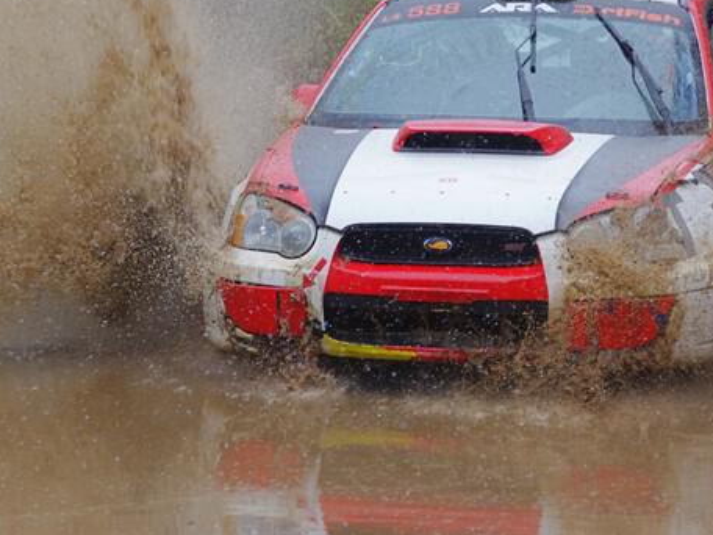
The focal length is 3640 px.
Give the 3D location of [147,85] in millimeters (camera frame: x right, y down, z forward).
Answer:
(-1051, -917, 18301)

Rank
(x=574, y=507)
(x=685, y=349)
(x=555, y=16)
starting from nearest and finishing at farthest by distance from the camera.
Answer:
(x=574, y=507) < (x=685, y=349) < (x=555, y=16)

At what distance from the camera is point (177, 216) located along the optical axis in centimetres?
1728

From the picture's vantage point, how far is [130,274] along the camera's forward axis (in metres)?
17.2

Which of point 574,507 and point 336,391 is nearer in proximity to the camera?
point 574,507

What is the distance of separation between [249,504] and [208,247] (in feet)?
12.7

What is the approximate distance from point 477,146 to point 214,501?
132 inches

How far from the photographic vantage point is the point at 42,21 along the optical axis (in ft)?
67.1

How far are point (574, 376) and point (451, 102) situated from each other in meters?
2.74

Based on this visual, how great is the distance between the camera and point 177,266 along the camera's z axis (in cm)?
1716

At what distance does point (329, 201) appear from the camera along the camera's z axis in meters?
14.6

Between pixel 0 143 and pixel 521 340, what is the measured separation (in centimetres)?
523

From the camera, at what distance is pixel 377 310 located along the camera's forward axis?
46.7 feet

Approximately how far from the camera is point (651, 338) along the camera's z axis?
14.0 meters

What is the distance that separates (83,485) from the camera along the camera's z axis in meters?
12.5

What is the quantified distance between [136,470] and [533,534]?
6.57 ft

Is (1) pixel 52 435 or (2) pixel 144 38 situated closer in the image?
(1) pixel 52 435

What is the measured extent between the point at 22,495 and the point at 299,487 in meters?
0.96

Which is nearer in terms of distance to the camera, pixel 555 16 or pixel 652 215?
pixel 652 215

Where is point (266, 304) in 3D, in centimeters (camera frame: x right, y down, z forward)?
(-36, 15, 1457)

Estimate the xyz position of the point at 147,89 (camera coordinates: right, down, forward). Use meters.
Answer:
(-1.05, -0.89, 18.27)

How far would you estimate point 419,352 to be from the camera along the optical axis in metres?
14.1

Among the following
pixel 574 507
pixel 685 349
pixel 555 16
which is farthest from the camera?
pixel 555 16
